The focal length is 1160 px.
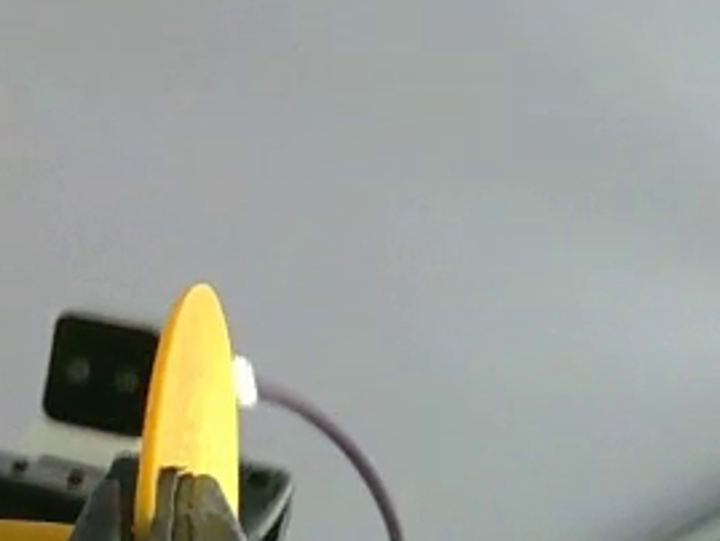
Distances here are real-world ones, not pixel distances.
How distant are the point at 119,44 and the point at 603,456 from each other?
0.423 meters

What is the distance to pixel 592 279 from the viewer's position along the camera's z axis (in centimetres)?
78.0

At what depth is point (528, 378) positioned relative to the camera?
0.788 m

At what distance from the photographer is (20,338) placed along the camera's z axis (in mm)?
709

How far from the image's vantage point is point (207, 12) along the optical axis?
688 mm

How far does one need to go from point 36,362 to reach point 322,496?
211 mm

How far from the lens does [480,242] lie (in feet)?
2.482

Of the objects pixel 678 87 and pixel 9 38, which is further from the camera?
pixel 678 87

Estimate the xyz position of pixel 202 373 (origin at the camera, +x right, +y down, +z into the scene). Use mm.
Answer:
(-23, 15, 161)

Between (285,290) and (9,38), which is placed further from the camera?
(285,290)

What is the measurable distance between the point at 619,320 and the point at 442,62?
208mm

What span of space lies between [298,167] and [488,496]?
0.263m

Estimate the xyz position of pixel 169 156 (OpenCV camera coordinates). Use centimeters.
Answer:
(-11.8, -6.9, 70.2)

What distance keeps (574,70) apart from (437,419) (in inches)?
9.24

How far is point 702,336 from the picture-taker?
0.808 meters

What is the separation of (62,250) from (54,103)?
9.0cm

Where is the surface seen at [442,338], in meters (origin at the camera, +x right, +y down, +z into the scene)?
(0.050, 0.045, 0.768)

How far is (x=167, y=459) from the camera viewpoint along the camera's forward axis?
0.141 meters

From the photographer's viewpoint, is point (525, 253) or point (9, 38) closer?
point (9, 38)

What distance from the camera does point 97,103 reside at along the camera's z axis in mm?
686

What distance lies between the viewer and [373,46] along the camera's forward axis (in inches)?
28.06
